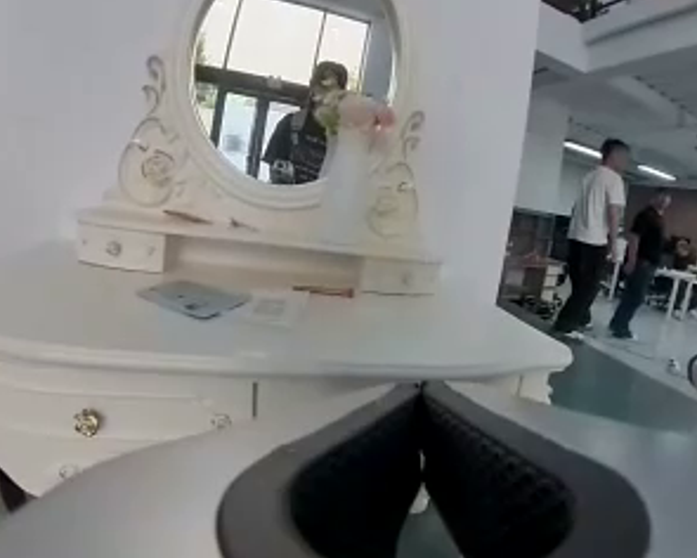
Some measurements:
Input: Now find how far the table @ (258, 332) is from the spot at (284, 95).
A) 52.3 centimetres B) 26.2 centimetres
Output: A
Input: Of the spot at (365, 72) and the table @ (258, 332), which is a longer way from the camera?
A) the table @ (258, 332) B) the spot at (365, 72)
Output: B
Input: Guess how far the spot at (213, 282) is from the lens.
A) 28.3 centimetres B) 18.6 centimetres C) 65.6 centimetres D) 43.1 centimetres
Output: C
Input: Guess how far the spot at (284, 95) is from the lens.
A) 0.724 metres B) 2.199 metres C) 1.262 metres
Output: A
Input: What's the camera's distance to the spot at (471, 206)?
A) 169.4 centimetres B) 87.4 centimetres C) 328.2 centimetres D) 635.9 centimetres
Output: B
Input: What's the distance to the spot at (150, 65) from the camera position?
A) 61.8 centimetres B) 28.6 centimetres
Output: A
